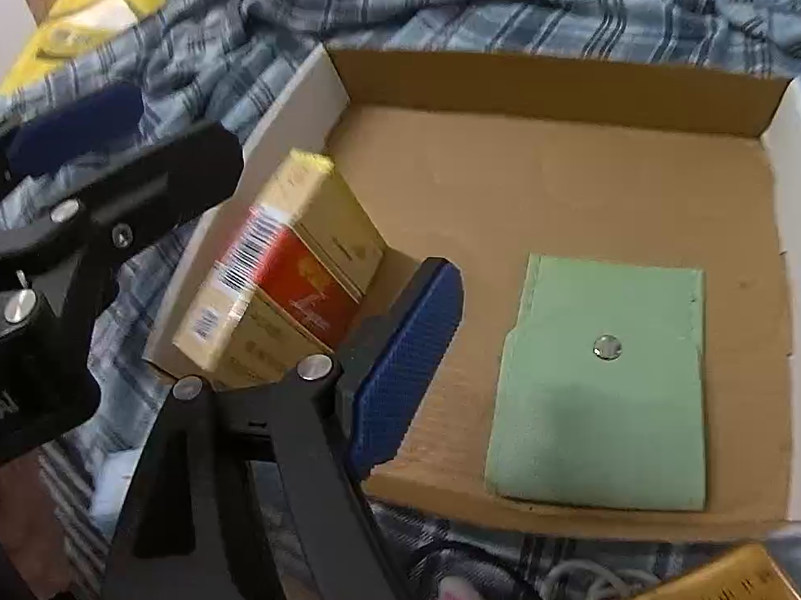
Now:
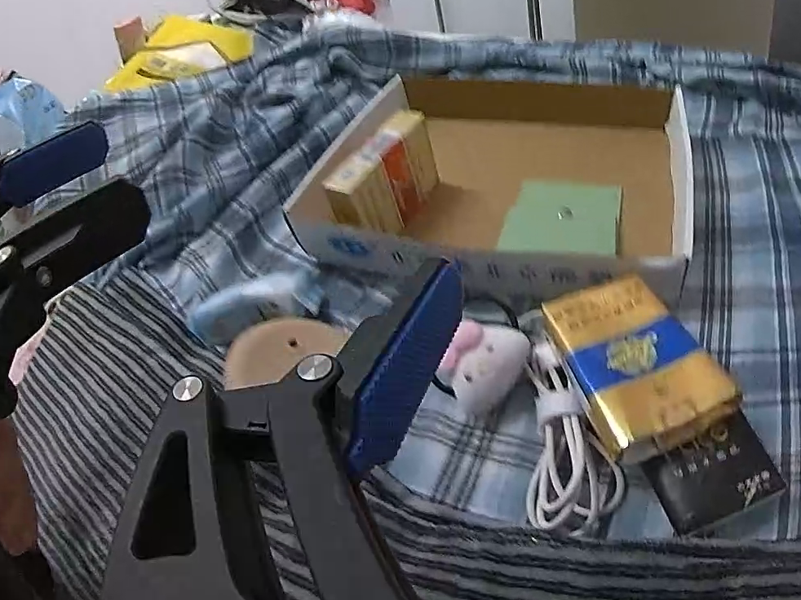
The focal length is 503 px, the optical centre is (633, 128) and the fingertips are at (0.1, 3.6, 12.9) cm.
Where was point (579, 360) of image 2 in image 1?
out of view
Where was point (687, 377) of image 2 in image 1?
out of view
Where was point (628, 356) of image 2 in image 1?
out of view
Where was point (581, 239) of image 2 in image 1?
[644, 439]
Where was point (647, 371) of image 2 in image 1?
out of view
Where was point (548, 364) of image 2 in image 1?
out of view
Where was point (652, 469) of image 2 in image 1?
out of view
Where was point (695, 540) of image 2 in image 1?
out of view
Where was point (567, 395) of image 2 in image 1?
out of view
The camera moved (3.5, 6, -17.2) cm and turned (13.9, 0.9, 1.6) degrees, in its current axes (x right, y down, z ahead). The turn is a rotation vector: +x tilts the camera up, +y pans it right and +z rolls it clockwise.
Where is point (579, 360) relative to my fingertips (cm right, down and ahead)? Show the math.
In image 1: out of view, so can't triangulate
Estimated depth ≈ 19.2 cm
Right of the camera ≈ -2.2 cm
Down from the camera ≈ 9.6 cm
Offset = (right, down, depth) - fingertips = (-2.2, 9.6, 19.2) - (0.1, 3.6, 12.9) = (-2.3, 6.0, 6.3) cm
Is that point where the fingertips would close? no
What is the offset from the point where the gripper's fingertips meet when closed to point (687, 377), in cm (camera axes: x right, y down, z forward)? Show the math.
In image 1: out of view, so can't triangulate
Estimated depth ≈ 18.4 cm
Right of the camera ≈ 2.2 cm
Down from the camera ≈ 10.0 cm
Offset = (right, down, depth) - fingertips = (2.2, 10.0, 18.4) - (0.1, 3.6, 12.9) = (2.1, 6.4, 5.5) cm
Is that point where the fingertips would close? no
